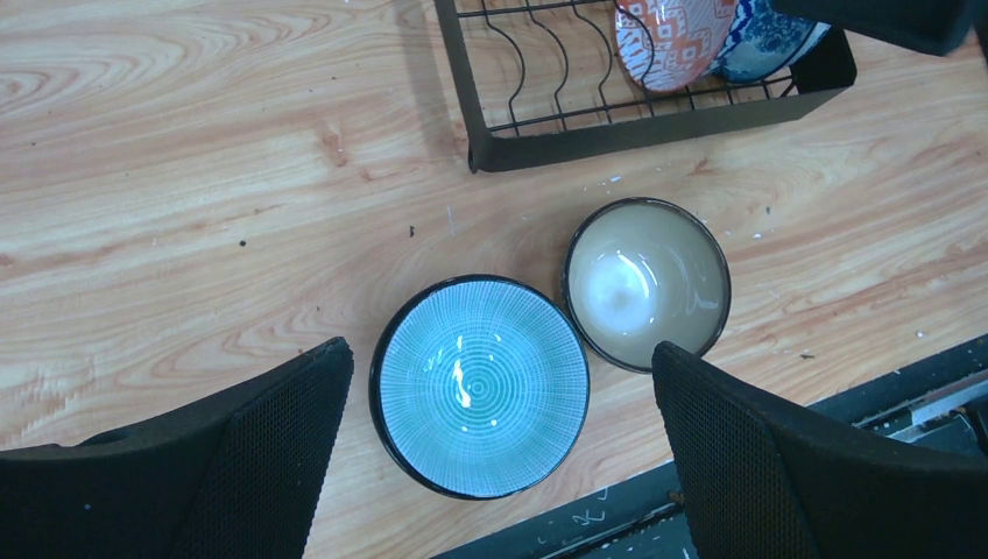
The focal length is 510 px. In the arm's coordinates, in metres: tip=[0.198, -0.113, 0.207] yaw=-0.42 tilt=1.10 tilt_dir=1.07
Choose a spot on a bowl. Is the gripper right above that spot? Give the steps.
Bowl: pixel (478, 366)
Spot straight below the gripper: (461, 368)
Offset right in the image ≈ 0.010 m
Offset up in the image ≈ 0.002 m
Image right, in the arm's axes = (cos(yaw), sin(yaw)) = (cos(-0.42), sin(-0.42)) = (0.913, -0.408)
Image up, in the arm's axes = (-sin(yaw), cos(yaw)) = (0.408, 0.913)
Move = offset right × image right + offset up × image up = 0.010 × (0.913, -0.408) + 0.002 × (0.408, 0.913) = (0.010, -0.002) m
Goal = tip + move = (0.198, -0.113) + (0.010, -0.002) = (0.208, -0.115) m
Length of the move = √(0.010² + (-0.002)²) = 0.010 m
Lined up (within 0.02 m)? 0.010 < 0.02, so yes
